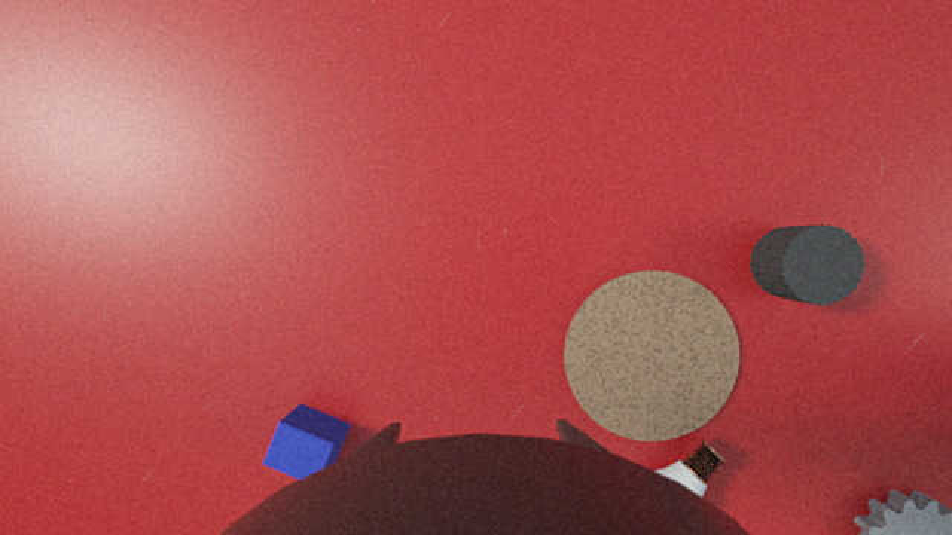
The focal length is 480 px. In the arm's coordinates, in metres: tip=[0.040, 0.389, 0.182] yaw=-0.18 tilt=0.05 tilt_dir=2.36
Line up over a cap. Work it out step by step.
Cap: pixel (808, 263)
Going straight down, the gripper lands at: (484, 345)
Gap right in the picture ≈ 0.160 m
Gap up in the picture ≈ 0.045 m
Picture right, in the arm's axes = (cos(yaw), sin(yaw)) = (cos(-0.18), sin(-0.18)) = (0.984, -0.179)
Picture up, in the arm's axes = (-sin(yaw), cos(yaw)) = (0.179, 0.984)
Move = gap right · picture right + gap up · picture up = 0.160 · (0.984, -0.179) + 0.045 · (0.179, 0.984) = (0.165, 0.016) m
Target = tip + move = (0.040, 0.389) + (0.165, 0.016) = (0.205, 0.405) m
Length of the move = √(0.165² + 0.016²) = 0.166 m
Lined up before the move (within 0.02 m)? 0.166 ≥ 0.02, so no
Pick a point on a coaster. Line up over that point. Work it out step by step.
Coaster: pixel (652, 355)
Going straight down, the gripper lands at: (484, 345)
Gap right in the picture ≈ 0.094 m
Gap up in the picture ≈ -0.006 m
Picture right, in the arm's axes = (cos(yaw), sin(yaw)) = (cos(-0.18), sin(-0.18)) = (0.984, -0.179)
Picture up, in the arm's axes = (-sin(yaw), cos(yaw)) = (0.179, 0.984)
Move = gap right · picture right + gap up · picture up = 0.094 · (0.984, -0.179) + (-0.006) · (0.179, 0.984) = (0.091, -0.023) m
Target = tip + move = (0.040, 0.389) + (0.091, -0.023) = (0.131, 0.366) m
Length of the move = √(0.091² + (-0.023)²) = 0.094 m
Lined up before the move (within 0.02 m)? 0.094 ≥ 0.02, so no
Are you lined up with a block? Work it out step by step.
Block: pixel (305, 442)
Going straight down, the gripper lands at: (484, 345)
Gap right in the picture ≈ -0.094 m
Gap up in the picture ≈ -0.043 m
Picture right, in the arm's axes = (cos(yaw), sin(yaw)) = (cos(-0.18), sin(-0.18)) = (0.984, -0.179)
Picture up, in the arm's axes = (-sin(yaw), cos(yaw)) = (0.179, 0.984)
Move = gap right · picture right + gap up · picture up = -0.094 · (0.984, -0.179) + (-0.043) · (0.179, 0.984) = (-0.100, -0.025) m
Target = tip + move = (0.040, 0.389) + (-0.100, -0.025) = (-0.060, 0.364) m
Length of the move = √((-0.100)² + (-0.025)²) = 0.103 m
Lined up (within 0.02 m)? 0.103 ≥ 0.02, so no
